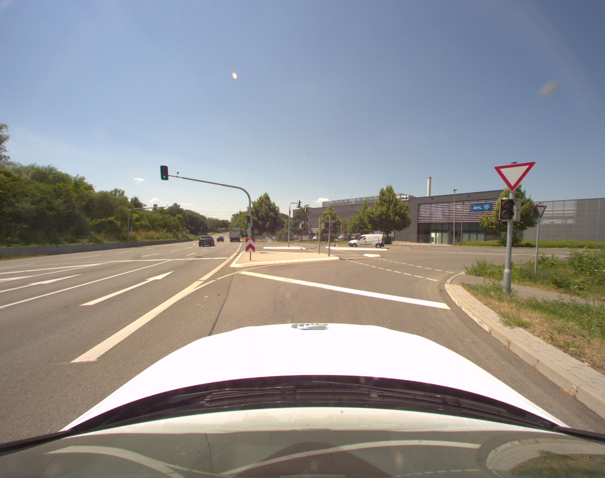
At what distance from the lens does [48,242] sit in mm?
21775

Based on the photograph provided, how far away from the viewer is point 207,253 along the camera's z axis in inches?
810

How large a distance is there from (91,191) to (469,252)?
192 ft

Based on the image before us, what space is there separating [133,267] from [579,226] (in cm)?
6170

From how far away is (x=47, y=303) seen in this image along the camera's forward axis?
535 centimetres

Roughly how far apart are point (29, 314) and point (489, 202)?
61846mm

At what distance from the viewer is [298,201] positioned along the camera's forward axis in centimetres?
3139

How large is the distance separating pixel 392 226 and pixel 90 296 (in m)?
36.8

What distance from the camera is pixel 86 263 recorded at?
1328 centimetres

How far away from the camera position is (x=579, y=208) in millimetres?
38625

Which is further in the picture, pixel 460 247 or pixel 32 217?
pixel 460 247

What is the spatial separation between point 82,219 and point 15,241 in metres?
10.8

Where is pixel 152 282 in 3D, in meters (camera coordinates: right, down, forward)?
(-5.23, 1.50, 7.69)

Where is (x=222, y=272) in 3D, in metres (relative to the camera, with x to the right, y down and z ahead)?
(-3.54, 1.44, 9.50)

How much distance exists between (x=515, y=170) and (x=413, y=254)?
677 inches

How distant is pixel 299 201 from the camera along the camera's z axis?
3133 cm

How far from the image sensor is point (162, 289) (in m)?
6.60

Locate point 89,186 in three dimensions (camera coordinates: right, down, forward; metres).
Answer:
(-37.50, -8.76, 38.99)

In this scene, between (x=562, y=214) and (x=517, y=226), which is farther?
(x=562, y=214)

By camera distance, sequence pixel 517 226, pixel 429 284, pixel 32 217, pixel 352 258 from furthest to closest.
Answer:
1. pixel 517 226
2. pixel 32 217
3. pixel 352 258
4. pixel 429 284

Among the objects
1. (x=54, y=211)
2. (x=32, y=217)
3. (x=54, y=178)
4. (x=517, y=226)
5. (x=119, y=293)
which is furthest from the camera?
(x=54, y=178)

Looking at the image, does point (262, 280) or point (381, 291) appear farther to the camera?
point (262, 280)

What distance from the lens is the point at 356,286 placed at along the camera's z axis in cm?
723
